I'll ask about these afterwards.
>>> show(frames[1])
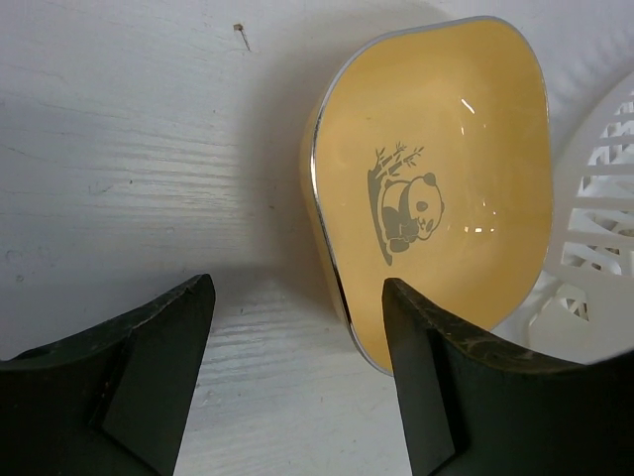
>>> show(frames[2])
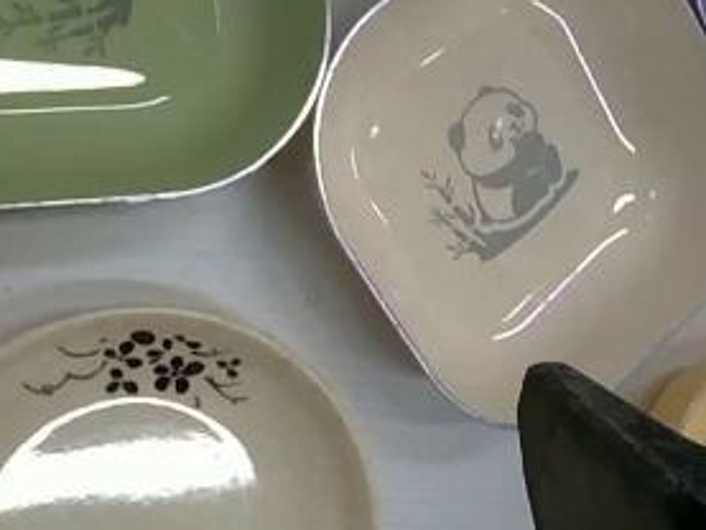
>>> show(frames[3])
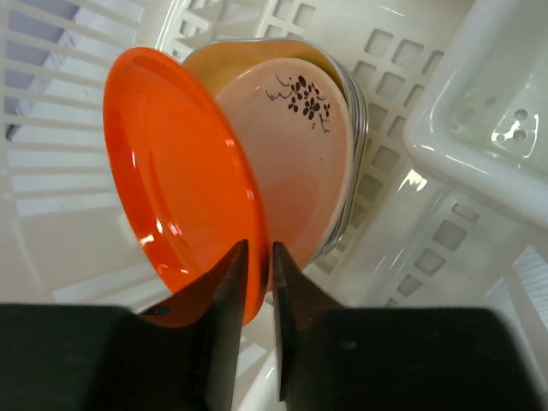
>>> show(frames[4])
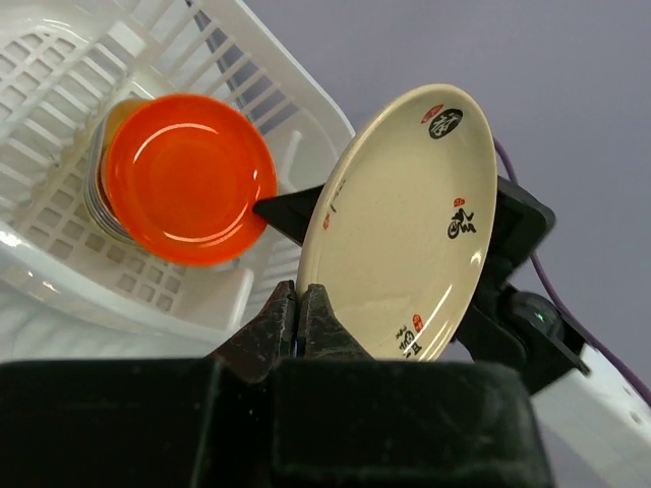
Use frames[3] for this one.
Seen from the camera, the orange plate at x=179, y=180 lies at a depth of two hundred four millimetres.
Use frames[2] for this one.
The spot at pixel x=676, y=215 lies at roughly three hundred seventy-two millimetres from the camera.
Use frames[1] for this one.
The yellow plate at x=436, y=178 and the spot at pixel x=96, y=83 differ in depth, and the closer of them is the spot at pixel x=96, y=83.
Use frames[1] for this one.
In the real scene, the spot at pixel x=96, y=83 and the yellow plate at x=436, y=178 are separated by one hundred fifty-five millimetres, point to point.
